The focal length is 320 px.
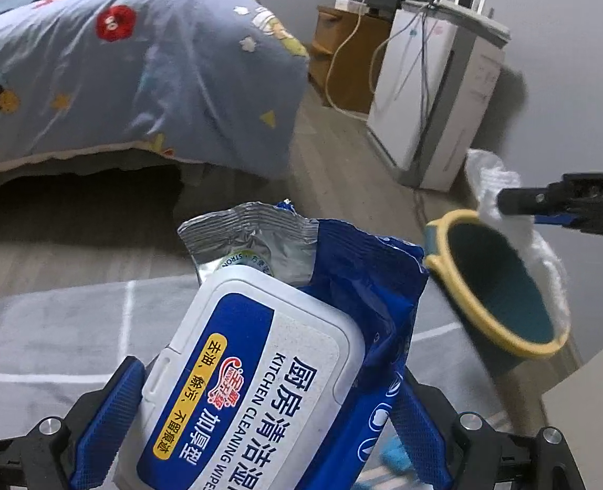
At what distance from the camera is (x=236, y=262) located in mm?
113

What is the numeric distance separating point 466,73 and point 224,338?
1.004m

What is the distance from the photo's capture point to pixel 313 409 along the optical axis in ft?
0.289

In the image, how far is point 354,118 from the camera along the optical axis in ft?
4.660

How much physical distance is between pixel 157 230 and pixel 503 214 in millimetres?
658

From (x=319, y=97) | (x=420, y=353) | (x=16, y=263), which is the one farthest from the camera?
(x=319, y=97)

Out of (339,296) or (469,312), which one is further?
(469,312)

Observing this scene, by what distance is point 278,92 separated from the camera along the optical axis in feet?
1.684

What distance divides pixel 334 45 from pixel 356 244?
1.516 metres

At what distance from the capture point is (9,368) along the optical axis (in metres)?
0.189

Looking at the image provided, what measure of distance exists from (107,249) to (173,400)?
24.97 inches

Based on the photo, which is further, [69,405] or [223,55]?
[223,55]

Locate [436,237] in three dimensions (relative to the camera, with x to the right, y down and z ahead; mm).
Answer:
(178, -13, 399)

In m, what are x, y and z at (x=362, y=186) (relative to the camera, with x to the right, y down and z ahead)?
(0.187, -0.178, 0.967)

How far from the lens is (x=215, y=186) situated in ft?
2.115

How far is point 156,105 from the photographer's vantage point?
470 millimetres

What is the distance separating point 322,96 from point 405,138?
69.1cm

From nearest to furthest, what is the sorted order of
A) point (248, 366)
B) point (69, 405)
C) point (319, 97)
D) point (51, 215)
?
point (248, 366), point (69, 405), point (51, 215), point (319, 97)

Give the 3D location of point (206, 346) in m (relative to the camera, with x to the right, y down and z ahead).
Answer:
(-0.029, 0.031, 0.093)

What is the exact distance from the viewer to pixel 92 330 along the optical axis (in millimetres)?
247

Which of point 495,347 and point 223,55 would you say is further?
point 223,55

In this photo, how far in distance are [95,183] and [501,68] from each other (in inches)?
51.46

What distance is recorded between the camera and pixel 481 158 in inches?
8.25
